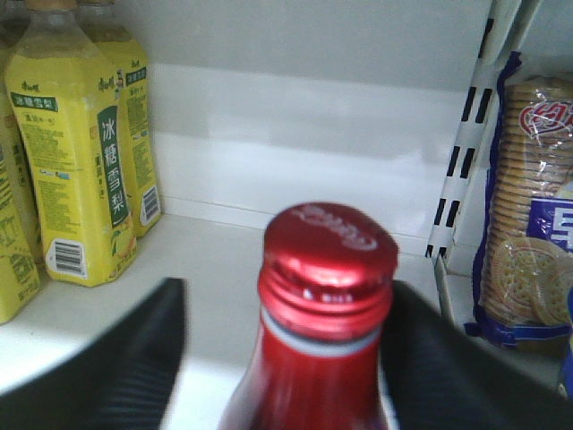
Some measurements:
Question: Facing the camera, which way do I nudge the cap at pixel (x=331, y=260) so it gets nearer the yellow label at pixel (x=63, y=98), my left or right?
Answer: right

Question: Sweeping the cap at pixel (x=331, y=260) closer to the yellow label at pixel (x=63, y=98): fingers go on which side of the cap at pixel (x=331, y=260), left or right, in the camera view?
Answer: right

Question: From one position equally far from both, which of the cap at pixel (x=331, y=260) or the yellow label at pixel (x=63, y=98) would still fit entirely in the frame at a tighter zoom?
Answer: the cap

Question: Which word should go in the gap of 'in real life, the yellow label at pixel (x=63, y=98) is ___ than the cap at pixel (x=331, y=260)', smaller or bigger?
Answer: bigger

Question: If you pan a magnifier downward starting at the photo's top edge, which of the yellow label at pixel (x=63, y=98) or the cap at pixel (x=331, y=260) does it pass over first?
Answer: the yellow label

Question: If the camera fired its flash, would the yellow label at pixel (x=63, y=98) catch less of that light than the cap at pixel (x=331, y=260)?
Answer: yes

